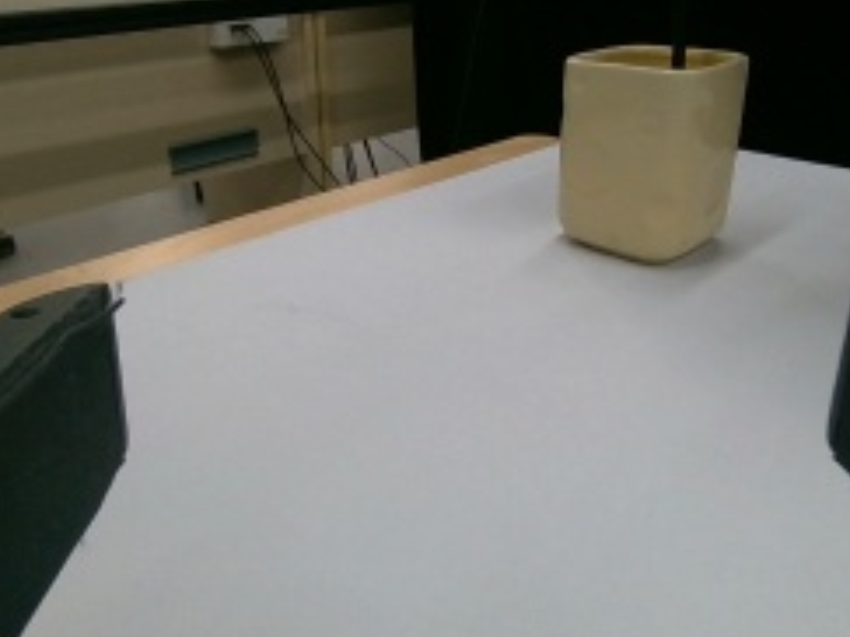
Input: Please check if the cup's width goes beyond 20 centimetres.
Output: No
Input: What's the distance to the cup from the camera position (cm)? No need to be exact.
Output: 40
